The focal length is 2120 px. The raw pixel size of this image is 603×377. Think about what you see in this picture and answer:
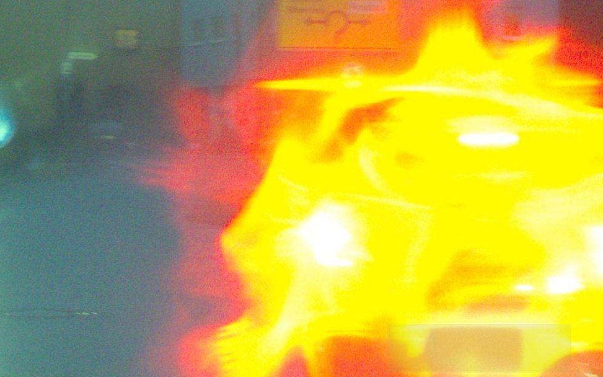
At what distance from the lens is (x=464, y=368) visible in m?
8.34

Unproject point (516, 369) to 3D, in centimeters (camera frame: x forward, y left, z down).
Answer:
(829, -84, 70)

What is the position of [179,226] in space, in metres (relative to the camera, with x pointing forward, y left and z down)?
(32.24, 1.85, 0.57)

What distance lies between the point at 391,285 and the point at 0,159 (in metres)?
29.6

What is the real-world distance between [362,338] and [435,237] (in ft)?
1.64

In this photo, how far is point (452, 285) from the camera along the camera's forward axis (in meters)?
8.39

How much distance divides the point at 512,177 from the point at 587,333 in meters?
0.69

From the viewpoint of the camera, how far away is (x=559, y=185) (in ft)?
27.4

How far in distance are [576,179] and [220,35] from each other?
2393 centimetres

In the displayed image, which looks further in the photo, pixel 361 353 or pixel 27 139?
pixel 27 139

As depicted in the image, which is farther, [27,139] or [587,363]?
[27,139]

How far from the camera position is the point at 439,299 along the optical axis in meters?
8.38

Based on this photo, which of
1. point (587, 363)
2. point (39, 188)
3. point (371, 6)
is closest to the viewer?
point (587, 363)

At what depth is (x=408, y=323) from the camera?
27.6ft

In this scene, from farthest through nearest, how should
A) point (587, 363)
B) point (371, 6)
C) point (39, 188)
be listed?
point (39, 188), point (371, 6), point (587, 363)

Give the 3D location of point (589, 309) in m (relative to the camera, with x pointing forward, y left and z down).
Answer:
(8.28, -1.12, 0.47)

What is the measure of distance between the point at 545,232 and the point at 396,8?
2384 cm

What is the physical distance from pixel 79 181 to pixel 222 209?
6.19 meters

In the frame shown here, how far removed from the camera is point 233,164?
3209cm

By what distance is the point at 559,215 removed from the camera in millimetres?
8347

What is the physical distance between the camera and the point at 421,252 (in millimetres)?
8454

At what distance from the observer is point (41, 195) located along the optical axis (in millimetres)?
37635
